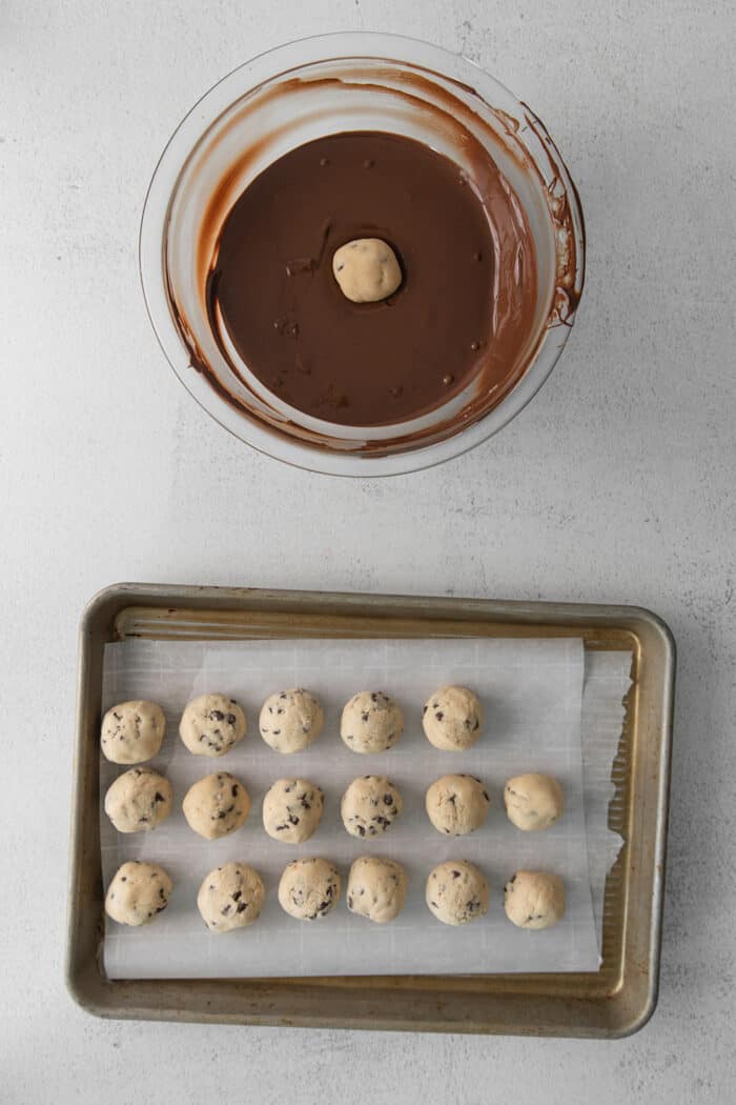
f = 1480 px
The true length of the white parchment paper located at (348, 940), not its pixel size, is 0.28 metres.
The depth at the rimmed baking tray located at (393, 995) is 0.84 metres.
The true width of the cookie dough ball located at (366, 269) is 0.04 metres.
